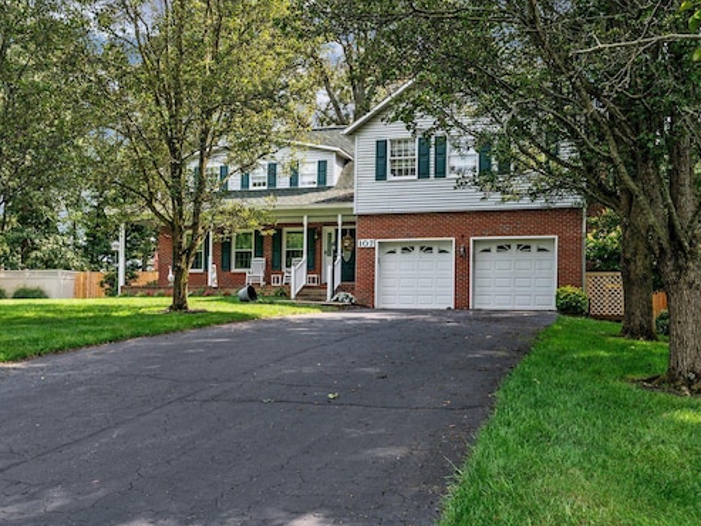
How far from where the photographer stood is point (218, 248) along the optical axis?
81.0ft

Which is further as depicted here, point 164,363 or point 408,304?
point 408,304

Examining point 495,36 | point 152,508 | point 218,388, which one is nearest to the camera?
point 152,508

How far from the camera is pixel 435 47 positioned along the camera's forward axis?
7.84 m

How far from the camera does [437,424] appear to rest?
17.6 feet

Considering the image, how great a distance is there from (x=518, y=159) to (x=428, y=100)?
90.7 inches

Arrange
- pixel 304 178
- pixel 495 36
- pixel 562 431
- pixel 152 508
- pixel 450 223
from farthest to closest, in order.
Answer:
pixel 304 178 → pixel 450 223 → pixel 495 36 → pixel 562 431 → pixel 152 508

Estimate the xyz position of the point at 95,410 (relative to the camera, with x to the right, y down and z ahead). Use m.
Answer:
(-2.35, 1.36, 5.99)

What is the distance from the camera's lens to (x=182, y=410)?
592 cm

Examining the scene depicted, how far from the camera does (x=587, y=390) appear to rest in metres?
6.50

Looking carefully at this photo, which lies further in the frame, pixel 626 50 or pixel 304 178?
pixel 304 178

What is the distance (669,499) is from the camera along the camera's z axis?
3657 mm

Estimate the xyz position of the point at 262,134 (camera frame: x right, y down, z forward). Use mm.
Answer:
(-1956, -2852, 14398)

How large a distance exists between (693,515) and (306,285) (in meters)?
19.6

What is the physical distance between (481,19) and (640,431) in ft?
14.4

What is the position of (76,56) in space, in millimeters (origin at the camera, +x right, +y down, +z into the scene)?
(-5494, -4141, 12909)

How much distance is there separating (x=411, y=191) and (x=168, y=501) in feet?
54.6

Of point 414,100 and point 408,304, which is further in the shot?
point 408,304

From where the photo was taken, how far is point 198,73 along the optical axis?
1324 cm

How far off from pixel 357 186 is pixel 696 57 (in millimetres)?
16738

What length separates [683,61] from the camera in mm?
6897

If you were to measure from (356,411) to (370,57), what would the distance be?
470 cm

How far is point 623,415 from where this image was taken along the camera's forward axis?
5522mm
